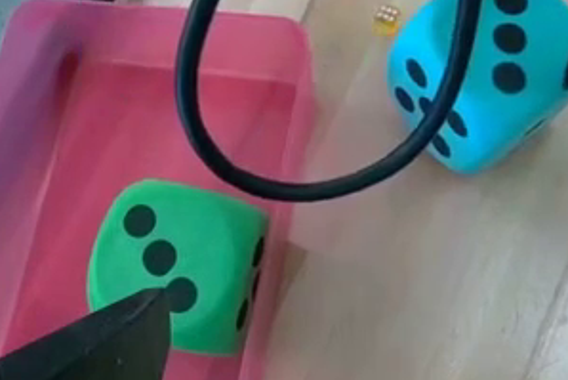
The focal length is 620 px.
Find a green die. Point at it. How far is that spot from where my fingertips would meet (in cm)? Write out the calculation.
Where the fingertips would meet: at (388, 310), depth ~ 11.0 cm
Green die: at (180, 235), depth ~ 30.3 cm
Forward = object depth - fingertip depth = 30.3 - 11.0 = 19.3 cm
Right of the fingertips ~ -8.4 cm
Down from the fingertips ~ -0.3 cm
Total distance = sqrt(forward**2 + right**2 + down**2) = sqrt(19.3**2 + (-8.4)**2 + (-0.3)**2) = 21.1 cm
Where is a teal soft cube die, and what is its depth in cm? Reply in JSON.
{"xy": [513, 94], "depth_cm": 30.0}
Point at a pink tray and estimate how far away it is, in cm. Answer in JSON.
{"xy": [79, 130], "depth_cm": 41.6}
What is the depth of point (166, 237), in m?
0.304
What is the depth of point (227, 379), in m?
0.365
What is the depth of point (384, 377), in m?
0.355
